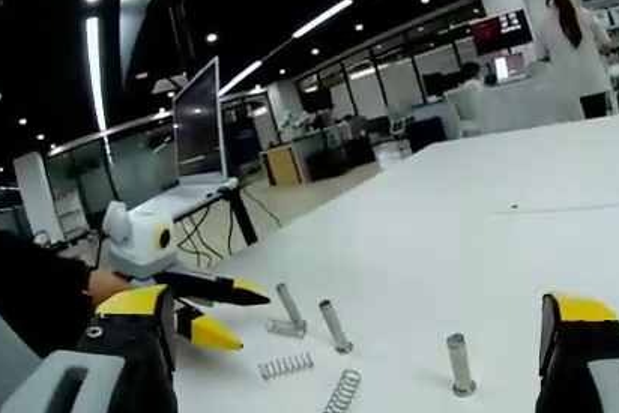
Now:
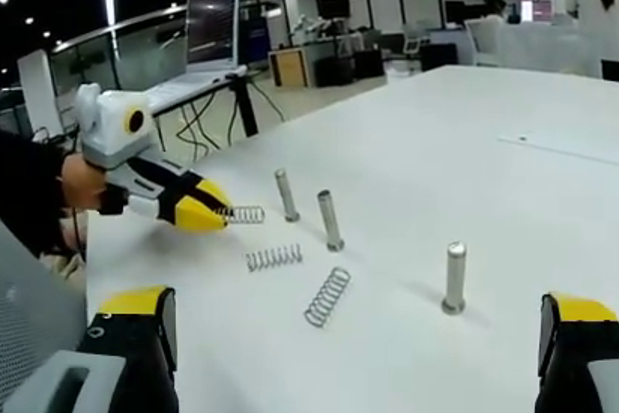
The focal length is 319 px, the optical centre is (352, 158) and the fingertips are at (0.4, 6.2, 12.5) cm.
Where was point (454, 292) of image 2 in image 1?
[462, 376]
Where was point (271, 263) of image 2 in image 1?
[284, 371]
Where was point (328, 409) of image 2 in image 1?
out of view
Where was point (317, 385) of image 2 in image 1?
out of view
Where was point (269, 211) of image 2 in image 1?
[276, 321]
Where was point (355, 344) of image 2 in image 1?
out of view
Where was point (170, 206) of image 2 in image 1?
[187, 322]
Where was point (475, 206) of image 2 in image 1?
[473, 288]
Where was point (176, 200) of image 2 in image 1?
[193, 316]
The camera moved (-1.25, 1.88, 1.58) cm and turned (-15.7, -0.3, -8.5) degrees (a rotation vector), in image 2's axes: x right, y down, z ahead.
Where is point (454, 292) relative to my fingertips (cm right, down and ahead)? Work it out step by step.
Match in image 1: (462, 376)
Lens distortion: too large to triangulate
Depth by eye ≈ 19.2 cm
Right of the camera ≈ 6.8 cm
Down from the camera ≈ 8.9 cm
Offset = (right, down, depth) - fingertips = (6.8, 8.9, 19.2) - (0.4, 6.2, 12.5) = (6.4, 2.7, 6.7) cm
Between the fingers? no
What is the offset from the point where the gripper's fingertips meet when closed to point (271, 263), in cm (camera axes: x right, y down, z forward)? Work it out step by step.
Match in image 1: (284, 371)
Lens distortion: too large to triangulate
Depth by eye ≈ 27.8 cm
Right of the camera ≈ -7.5 cm
Down from the camera ≈ 9.7 cm
Offset = (right, down, depth) - fingertips = (-7.5, 9.7, 27.8) - (0.4, 6.2, 12.5) = (-7.9, 3.5, 15.3) cm
Between the fingers? no
